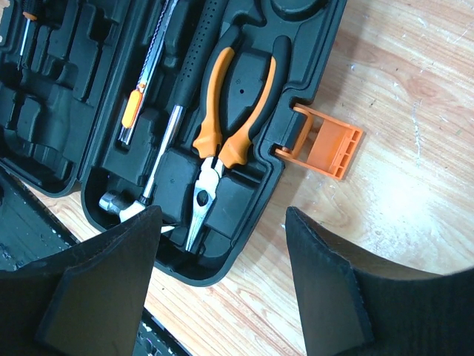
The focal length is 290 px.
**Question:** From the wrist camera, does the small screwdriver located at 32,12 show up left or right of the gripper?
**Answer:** Left for the small screwdriver located at 32,12.

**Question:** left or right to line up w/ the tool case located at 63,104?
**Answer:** Hmm, left.

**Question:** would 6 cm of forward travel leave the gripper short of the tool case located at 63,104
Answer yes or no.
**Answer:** Yes

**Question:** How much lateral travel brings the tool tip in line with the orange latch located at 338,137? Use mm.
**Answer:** Looks like 74 mm right.

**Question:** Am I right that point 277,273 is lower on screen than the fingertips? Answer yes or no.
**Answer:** Yes.

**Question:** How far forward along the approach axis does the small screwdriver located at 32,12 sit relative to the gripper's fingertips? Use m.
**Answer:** About 0.203 m along the axis.

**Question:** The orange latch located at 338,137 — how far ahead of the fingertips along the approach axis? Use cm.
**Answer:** The orange latch located at 338,137: 5.9 cm.

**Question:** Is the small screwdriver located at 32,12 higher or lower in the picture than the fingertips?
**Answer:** The small screwdriver located at 32,12 is higher in the picture.

